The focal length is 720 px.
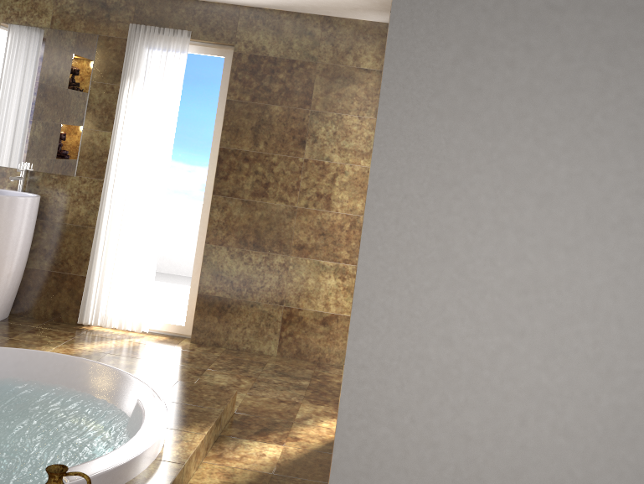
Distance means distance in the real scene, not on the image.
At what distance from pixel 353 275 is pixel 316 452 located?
66.2 inches

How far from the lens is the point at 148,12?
531cm

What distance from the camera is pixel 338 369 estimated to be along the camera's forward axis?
5350mm

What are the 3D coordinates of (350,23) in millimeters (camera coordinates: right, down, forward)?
(206, -1594, 5166)

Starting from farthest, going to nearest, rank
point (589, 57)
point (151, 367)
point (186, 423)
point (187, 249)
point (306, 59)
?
1. point (187, 249)
2. point (306, 59)
3. point (151, 367)
4. point (186, 423)
5. point (589, 57)

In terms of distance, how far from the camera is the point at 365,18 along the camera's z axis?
201 inches

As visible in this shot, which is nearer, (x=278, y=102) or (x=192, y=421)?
(x=192, y=421)

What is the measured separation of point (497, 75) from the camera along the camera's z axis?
1.42 meters

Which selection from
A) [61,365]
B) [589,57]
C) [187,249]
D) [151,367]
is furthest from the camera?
[187,249]

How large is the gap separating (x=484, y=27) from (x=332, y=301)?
4078mm

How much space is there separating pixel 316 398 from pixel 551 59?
140 inches

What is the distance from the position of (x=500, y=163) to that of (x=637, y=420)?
21.8 inches

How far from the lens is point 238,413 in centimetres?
428

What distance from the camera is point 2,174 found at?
556cm

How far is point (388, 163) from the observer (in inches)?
57.5

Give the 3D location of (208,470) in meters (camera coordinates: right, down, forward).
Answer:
(-0.51, 1.00, 3.56)

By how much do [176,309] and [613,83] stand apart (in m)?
5.60

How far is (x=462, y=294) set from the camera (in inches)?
58.0

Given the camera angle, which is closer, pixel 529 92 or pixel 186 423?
pixel 529 92

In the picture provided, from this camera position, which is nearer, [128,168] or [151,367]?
[151,367]

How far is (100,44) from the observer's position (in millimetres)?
5378

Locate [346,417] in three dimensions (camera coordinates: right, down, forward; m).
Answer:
(0.05, 0.34, 1.52)

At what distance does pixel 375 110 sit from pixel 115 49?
2.02 m
